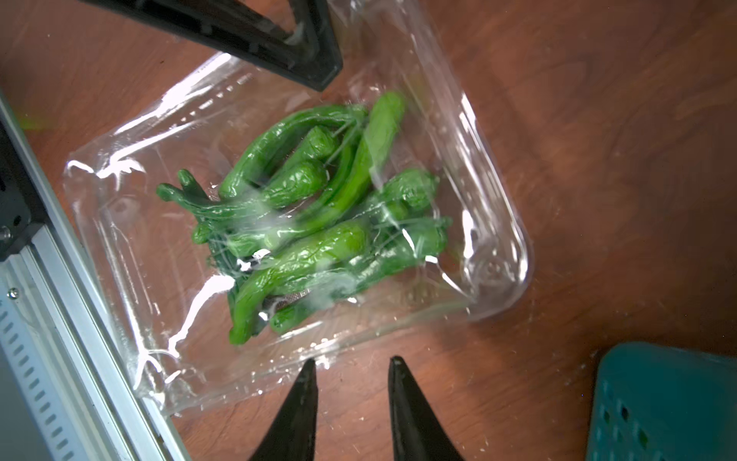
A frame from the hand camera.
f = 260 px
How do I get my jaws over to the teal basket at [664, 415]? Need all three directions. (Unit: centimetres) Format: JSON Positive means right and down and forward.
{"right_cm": 11, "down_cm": 1, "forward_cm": -1}
